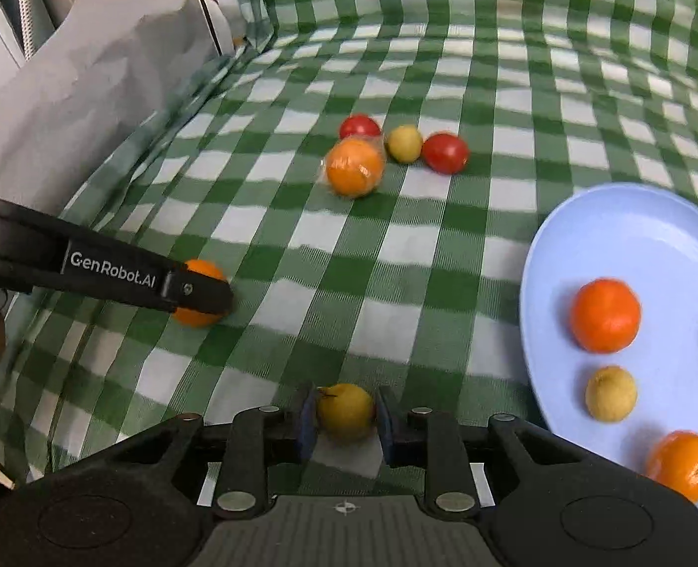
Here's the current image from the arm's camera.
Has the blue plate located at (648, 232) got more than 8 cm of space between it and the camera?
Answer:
Yes.
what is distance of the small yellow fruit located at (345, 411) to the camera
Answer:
About 12 cm.
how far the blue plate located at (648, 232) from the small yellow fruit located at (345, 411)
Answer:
Approximately 22 cm.
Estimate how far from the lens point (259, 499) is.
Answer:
Maybe 6 cm.
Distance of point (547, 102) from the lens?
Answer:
Around 27 cm.
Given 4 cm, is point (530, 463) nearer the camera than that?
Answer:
No.
